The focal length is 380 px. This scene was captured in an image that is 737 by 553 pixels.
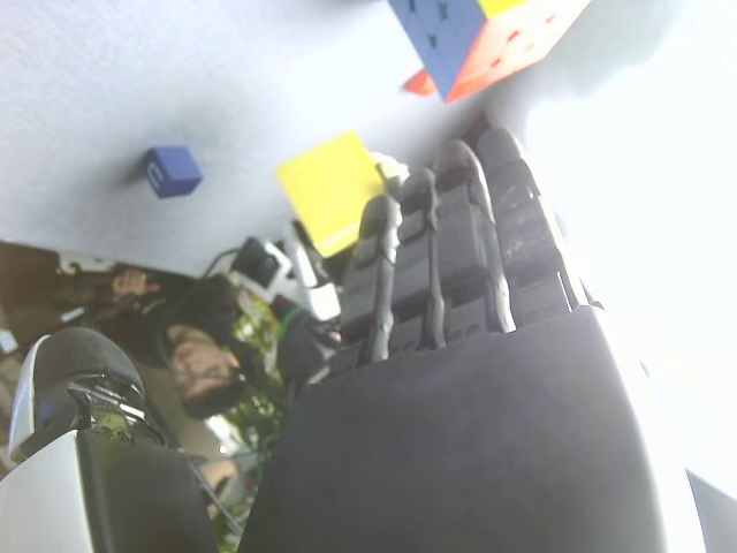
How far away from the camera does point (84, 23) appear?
193 mm

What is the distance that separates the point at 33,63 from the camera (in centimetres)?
19.7
